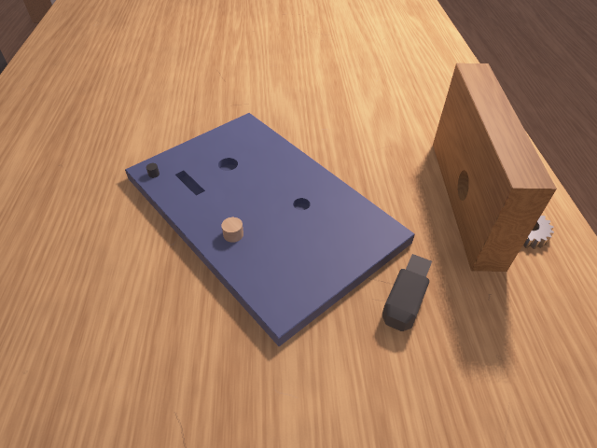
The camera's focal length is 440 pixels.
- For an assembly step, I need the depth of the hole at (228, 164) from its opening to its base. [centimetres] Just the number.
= 0.7
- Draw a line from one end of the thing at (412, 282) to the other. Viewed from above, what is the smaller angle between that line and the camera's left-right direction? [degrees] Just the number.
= 63
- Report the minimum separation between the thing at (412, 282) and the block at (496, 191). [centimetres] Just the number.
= 3.2
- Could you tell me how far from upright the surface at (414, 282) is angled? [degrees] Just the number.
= 90
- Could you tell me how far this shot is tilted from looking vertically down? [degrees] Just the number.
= 42
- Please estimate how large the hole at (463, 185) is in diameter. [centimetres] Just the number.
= 2.3
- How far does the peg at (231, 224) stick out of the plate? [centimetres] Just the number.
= 1.1
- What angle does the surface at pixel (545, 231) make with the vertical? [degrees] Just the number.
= 88
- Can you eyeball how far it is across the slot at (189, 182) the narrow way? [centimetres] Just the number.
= 0.9
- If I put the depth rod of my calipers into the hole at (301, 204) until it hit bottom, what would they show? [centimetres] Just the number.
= 0.6
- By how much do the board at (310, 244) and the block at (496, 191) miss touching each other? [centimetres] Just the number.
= 3.8
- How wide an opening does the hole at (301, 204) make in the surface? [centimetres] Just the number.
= 1.3
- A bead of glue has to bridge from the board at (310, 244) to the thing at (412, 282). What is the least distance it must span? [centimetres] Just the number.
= 1.3
